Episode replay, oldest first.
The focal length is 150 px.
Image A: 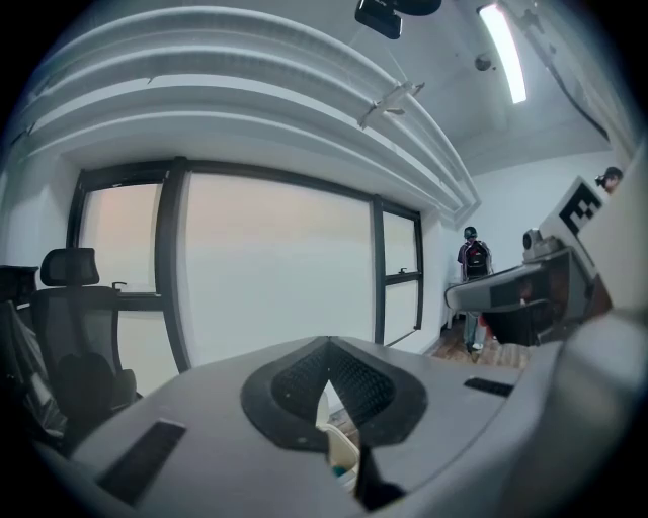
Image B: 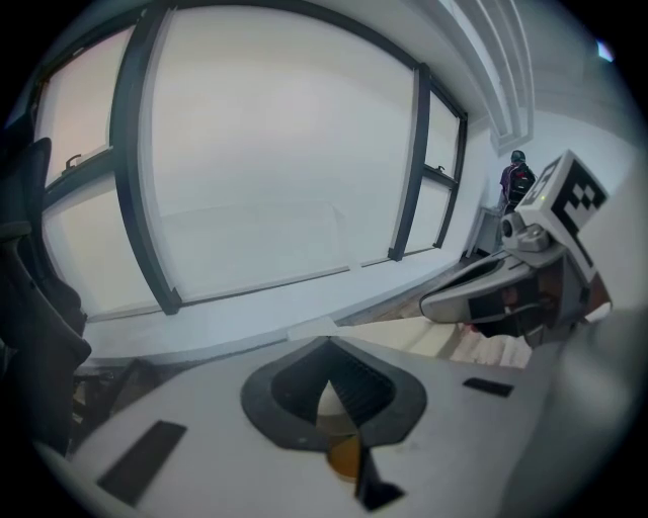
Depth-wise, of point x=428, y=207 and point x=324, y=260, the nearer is point x=324, y=260.
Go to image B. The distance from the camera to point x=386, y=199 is 1.068 metres.
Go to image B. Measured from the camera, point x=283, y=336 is 0.673 metres away.
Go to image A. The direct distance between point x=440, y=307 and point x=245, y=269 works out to 2.401 metres.
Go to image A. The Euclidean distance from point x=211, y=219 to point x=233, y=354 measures 0.944 metres.
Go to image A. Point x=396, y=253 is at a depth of 1.791 metres.
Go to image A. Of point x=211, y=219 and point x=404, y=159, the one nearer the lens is point x=211, y=219.
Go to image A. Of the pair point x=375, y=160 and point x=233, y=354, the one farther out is point x=375, y=160.
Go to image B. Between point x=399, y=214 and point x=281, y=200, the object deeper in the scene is point x=399, y=214.
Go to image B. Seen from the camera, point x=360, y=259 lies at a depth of 1.219 metres.
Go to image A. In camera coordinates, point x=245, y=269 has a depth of 0.960 metres.
